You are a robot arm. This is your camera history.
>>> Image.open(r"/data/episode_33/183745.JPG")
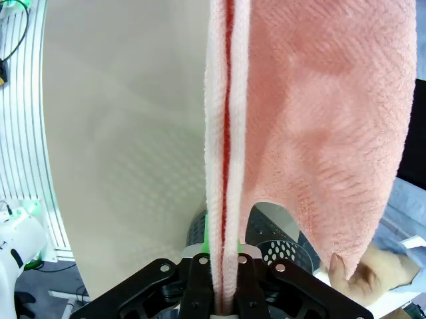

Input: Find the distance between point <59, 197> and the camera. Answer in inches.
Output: The depth is 18.4 inches.
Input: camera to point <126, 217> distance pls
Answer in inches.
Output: It's 19.9 inches away.
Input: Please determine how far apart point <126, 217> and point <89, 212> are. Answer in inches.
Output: Approximately 3.5 inches.
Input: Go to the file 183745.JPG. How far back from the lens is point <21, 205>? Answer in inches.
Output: It's about 23.0 inches away.
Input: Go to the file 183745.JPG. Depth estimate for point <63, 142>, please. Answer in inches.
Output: That's 17.3 inches.
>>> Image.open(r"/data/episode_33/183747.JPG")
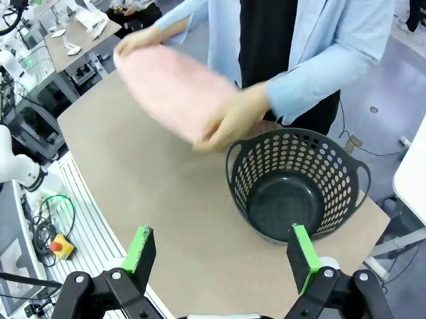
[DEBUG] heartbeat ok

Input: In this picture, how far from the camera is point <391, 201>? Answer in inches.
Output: Approximately 49.2 inches.
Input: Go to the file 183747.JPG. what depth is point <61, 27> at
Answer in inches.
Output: The depth is 75.6 inches.
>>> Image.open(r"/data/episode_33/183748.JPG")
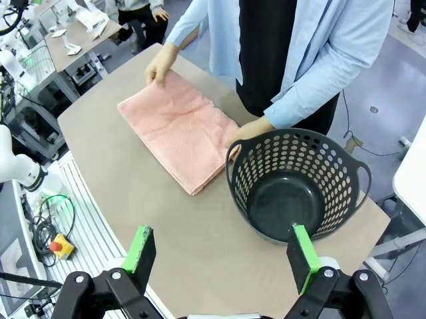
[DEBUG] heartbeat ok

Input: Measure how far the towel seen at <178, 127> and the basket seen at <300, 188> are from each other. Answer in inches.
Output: My estimate is 15.9 inches.
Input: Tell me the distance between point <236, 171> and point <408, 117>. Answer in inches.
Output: About 81.4 inches apart.
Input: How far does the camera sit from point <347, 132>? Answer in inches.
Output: Its depth is about 65.2 inches.
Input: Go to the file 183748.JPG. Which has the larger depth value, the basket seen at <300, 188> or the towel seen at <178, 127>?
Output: The towel is more distant.
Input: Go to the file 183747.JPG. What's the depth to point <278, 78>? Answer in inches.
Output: It's about 17.6 inches away.
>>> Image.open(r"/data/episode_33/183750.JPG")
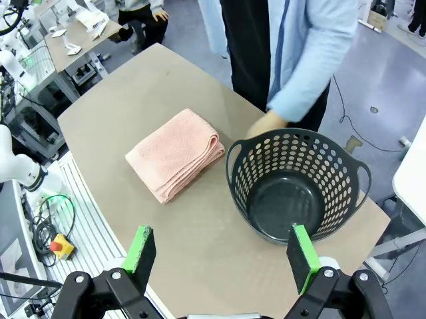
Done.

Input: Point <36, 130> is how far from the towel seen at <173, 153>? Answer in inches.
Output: I get 85.2 inches.
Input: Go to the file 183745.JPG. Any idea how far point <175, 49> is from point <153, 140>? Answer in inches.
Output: About 7.3 inches, straight-line.
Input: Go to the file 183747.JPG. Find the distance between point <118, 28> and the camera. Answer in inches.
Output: About 60.9 inches from the camera.
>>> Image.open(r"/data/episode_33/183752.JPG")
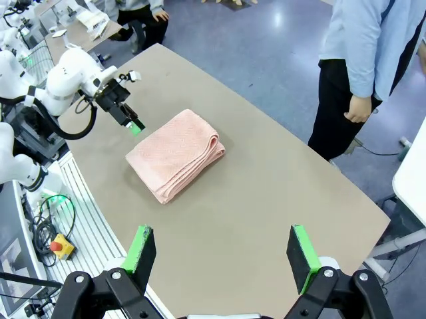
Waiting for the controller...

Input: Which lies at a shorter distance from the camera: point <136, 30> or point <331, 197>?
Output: It looks like point <331, 197> is nearer.
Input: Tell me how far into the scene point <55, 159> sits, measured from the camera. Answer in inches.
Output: 78.9 inches, roughly.
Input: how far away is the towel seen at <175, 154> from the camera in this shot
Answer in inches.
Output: Roughly 26.3 inches.
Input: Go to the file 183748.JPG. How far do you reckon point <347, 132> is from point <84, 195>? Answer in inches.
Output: I get 70.2 inches.
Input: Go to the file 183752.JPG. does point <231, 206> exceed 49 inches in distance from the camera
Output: No.
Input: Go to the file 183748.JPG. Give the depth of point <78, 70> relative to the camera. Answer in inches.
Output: I'd estimate 94.5 inches.
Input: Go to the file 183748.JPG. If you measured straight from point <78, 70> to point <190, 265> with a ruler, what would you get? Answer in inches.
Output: roughly 109.6 inches
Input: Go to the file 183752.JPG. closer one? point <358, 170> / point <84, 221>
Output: Point <84, 221> is the nearer one.
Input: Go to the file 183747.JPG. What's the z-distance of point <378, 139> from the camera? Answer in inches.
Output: It's 62.1 inches away.
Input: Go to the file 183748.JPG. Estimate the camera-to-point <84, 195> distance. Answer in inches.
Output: Close to 35.1 inches.
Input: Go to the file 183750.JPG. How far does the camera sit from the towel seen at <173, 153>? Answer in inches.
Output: The towel seen at <173, 153> sits about 26.4 inches away.
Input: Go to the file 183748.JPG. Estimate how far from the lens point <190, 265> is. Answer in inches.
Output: Looks like 22.6 inches.
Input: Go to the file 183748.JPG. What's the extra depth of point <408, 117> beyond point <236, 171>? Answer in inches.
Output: 44.3 inches more distance.
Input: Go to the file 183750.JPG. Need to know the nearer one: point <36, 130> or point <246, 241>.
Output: It's point <246, 241>.
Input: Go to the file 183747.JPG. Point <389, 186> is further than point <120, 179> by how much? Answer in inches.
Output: Point <389, 186> is farther by 26.8 inches.
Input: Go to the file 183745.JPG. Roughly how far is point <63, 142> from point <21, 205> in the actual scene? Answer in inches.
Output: ~14.8 inches
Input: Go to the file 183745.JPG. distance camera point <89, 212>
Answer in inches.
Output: I'd estimate 19.2 inches.
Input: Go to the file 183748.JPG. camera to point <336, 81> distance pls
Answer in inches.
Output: Somewhere near 18.0 inches.
